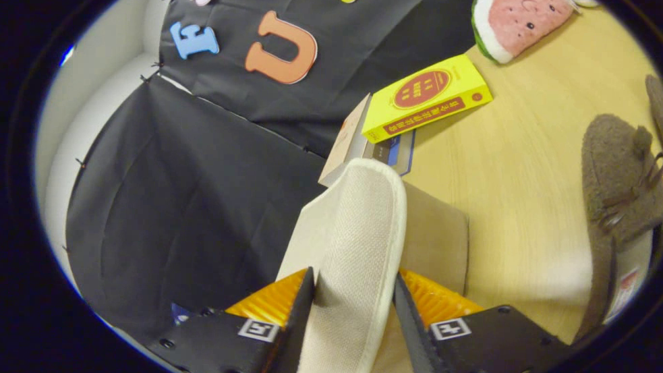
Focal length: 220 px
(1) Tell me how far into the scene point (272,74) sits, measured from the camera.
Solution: 76 centimetres
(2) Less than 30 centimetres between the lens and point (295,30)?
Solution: nope
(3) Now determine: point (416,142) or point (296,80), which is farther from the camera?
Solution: point (296,80)
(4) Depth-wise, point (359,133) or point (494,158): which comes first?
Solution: point (494,158)
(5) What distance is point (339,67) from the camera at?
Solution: 66 centimetres
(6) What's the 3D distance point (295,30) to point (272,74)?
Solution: 25 centimetres
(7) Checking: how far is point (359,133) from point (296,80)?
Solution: 48 centimetres
